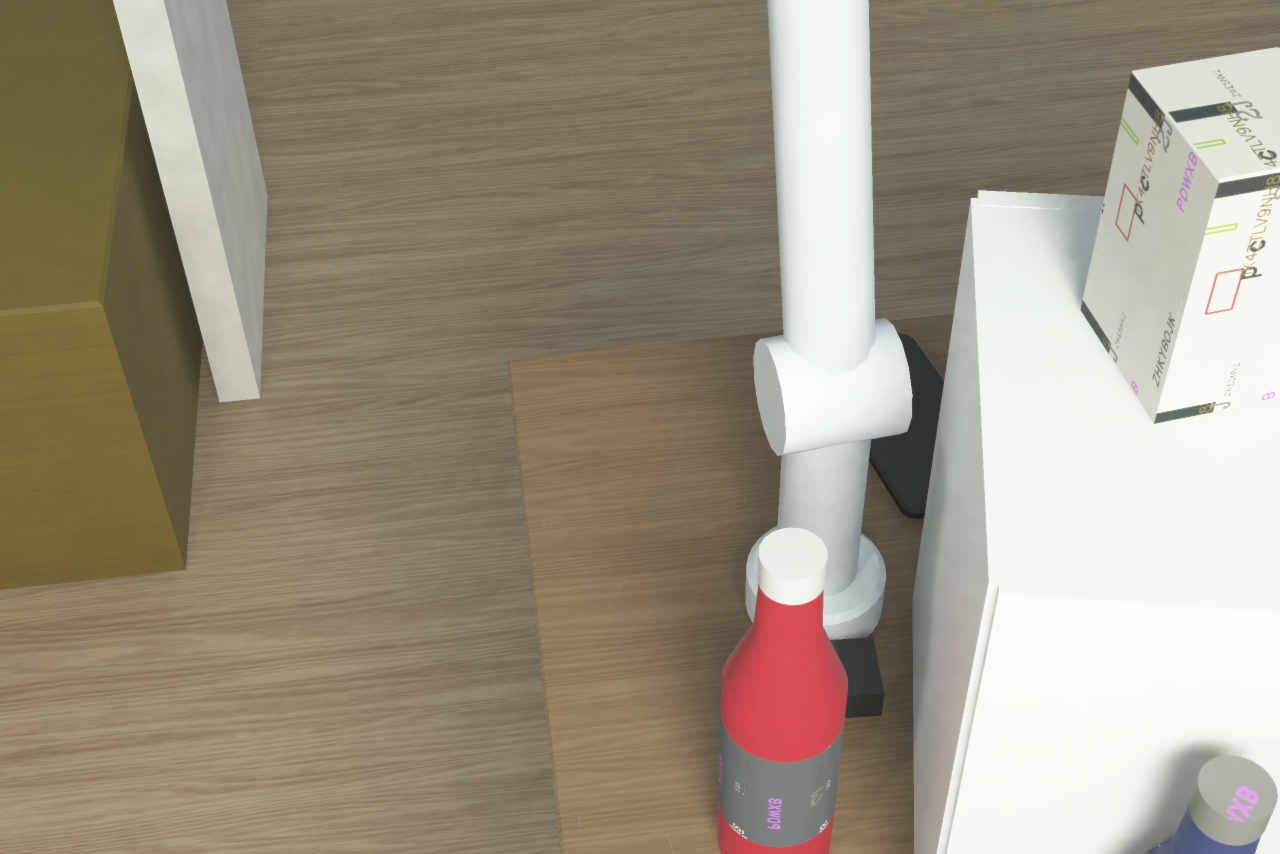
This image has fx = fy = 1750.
From the camera, how far is the bottle near (x=782, y=710)? Tell me briefly.
Answer:
Its depth is about 80.1 cm.
Point (x=880, y=458) is how far from the camera? Tell me briefly.
Answer:
About 110.7 cm from the camera.
Point (x=743, y=33): more than 400 cm from the lens or not? Write 1 for yes and 0 for no.
Answer:
0
Can you tell how far point (x=959, y=441) is from the camera? Tell me briefly.
Answer:
About 80.8 cm from the camera.
What's the depth of point (x=958, y=828) in this frame? Tell me briefly.
Answer:
77.1 cm from the camera.
